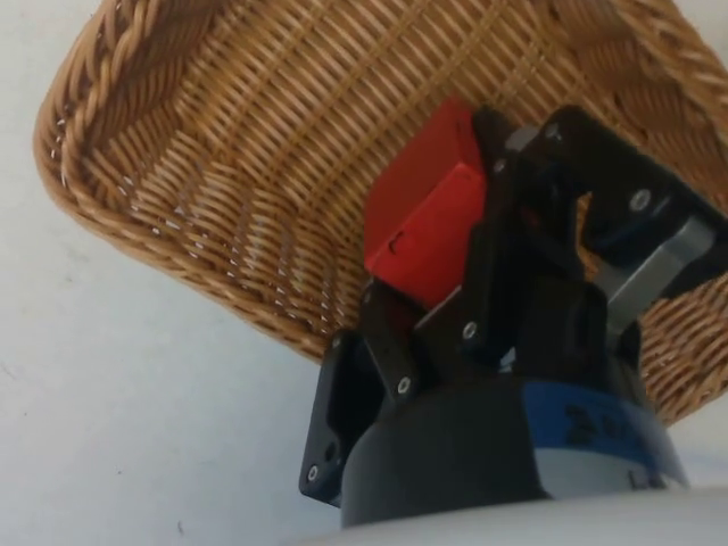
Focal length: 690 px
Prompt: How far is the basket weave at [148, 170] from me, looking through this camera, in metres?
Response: 0.268 metres

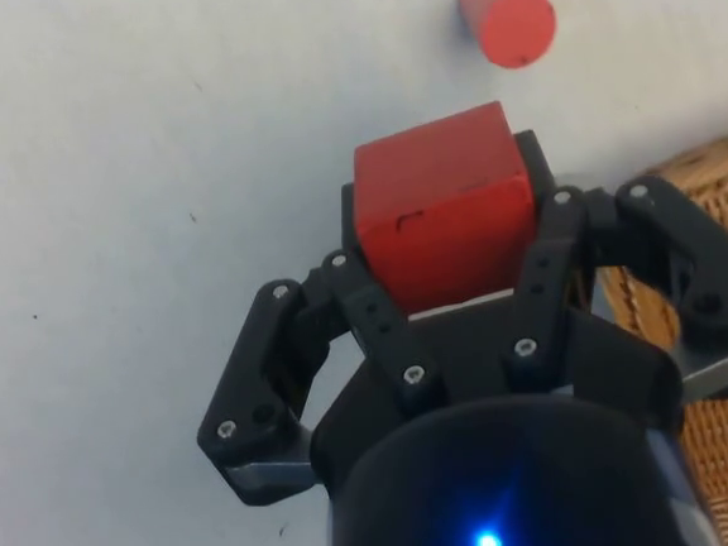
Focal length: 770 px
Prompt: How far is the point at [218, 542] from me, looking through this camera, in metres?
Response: 0.536 metres

